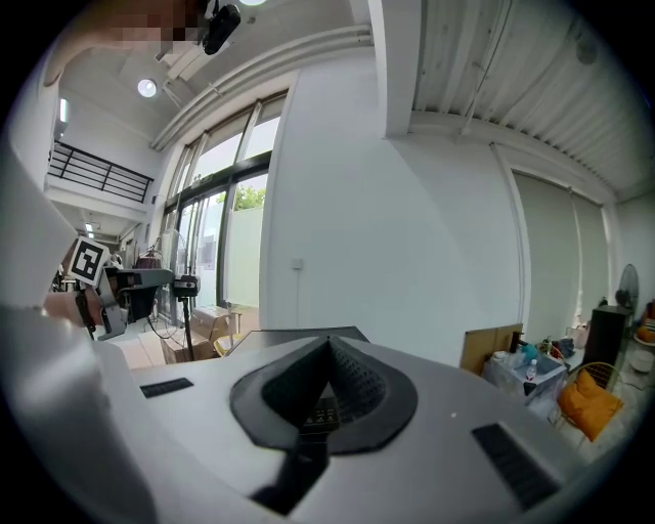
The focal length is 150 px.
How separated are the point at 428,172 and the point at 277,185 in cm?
137.8

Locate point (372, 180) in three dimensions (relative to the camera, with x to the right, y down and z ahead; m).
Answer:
(0.352, -0.656, 1.167)

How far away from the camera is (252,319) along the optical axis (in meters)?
1.685

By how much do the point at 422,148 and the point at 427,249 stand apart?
3.005 feet

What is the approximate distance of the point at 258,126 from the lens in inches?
81.53

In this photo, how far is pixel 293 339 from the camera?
694 mm

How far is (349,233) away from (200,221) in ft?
8.774

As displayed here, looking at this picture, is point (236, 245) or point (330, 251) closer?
point (330, 251)

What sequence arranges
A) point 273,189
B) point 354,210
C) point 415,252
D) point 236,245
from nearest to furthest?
1. point 415,252
2. point 354,210
3. point 273,189
4. point 236,245

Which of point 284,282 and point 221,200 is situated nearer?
point 284,282

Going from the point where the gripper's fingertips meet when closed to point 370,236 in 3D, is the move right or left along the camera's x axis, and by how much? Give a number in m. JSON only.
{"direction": "right", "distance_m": 0.323}

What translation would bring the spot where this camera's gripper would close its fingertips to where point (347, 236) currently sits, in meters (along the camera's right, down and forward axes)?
(0.148, -0.232, 1.079)

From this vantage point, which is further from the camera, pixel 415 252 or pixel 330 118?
pixel 330 118

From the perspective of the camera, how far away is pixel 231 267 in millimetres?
1889

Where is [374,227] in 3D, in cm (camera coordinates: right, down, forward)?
(34.1, -24.6, 113.8)

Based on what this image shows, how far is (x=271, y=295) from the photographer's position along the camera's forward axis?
51.89 inches

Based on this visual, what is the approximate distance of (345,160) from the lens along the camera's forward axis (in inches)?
48.73

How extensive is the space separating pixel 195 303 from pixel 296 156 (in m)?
2.767

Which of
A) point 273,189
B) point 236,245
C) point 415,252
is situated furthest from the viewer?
point 236,245

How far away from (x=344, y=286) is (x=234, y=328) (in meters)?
1.346

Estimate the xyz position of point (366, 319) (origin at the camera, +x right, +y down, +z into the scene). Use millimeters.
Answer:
(283, 453, 1102)

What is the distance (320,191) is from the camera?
1.272 meters

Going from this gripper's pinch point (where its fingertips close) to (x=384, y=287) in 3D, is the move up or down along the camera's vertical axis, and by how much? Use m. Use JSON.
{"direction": "down", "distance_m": 0.148}

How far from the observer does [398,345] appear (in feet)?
3.356

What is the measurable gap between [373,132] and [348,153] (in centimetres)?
34.3

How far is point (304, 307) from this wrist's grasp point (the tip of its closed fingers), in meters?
1.194

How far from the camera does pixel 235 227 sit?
6.317 feet
